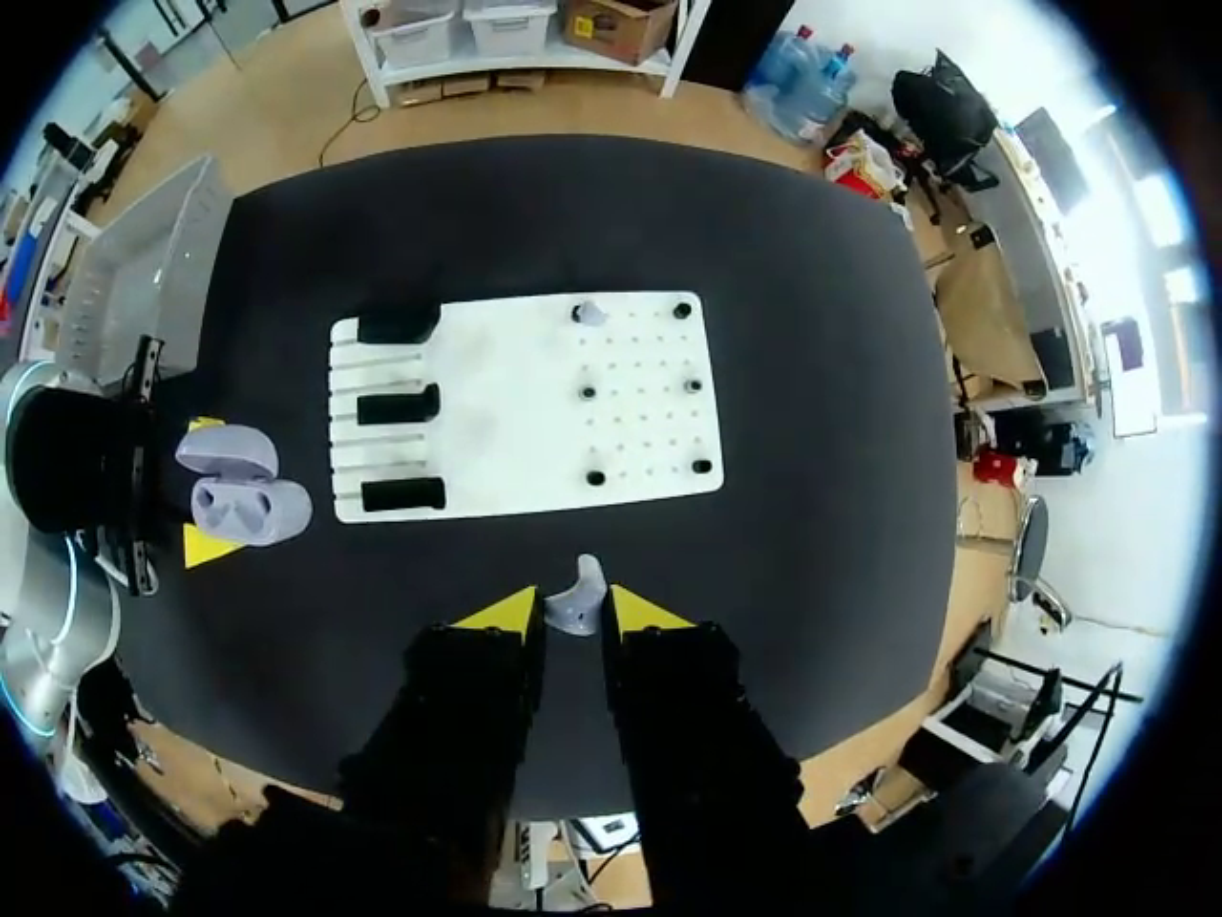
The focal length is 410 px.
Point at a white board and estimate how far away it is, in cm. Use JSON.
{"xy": [520, 438], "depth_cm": 28.2}
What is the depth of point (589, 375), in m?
0.289
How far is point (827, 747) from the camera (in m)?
0.309
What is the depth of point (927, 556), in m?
0.331
